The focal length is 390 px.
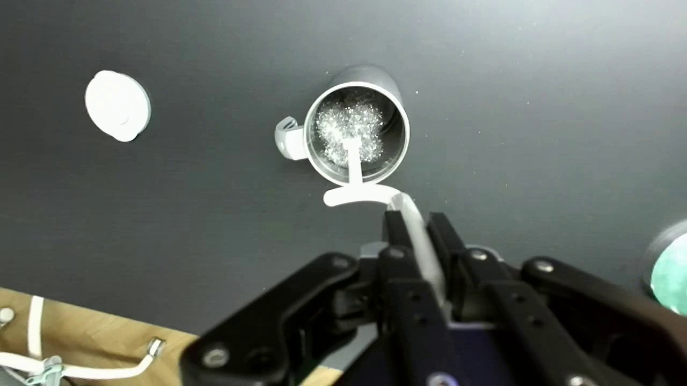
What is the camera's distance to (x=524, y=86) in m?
0.509

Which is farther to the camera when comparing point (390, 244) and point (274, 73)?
point (274, 73)

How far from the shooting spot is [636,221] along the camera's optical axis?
0.562 metres

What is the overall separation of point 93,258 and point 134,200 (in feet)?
0.456

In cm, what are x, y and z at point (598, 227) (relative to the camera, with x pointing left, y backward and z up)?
(-36.4, -56.9, -4.8)

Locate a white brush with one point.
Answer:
(353,163)

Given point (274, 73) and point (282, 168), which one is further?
point (282, 168)

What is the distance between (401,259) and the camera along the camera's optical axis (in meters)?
0.125

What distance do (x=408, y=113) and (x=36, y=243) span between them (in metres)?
0.628

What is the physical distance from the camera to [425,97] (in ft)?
1.710

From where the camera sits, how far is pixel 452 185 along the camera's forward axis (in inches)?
22.10

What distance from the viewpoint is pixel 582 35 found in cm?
48.4

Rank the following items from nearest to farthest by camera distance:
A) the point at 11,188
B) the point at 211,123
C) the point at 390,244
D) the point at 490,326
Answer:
the point at 490,326 < the point at 390,244 < the point at 211,123 < the point at 11,188

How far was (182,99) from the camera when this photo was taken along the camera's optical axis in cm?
54.5

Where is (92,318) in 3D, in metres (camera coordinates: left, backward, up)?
(1.017, -1.585, -0.500)

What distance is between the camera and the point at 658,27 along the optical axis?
0.476 m

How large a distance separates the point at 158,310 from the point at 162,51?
0.424 metres

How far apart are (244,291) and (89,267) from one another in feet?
0.851
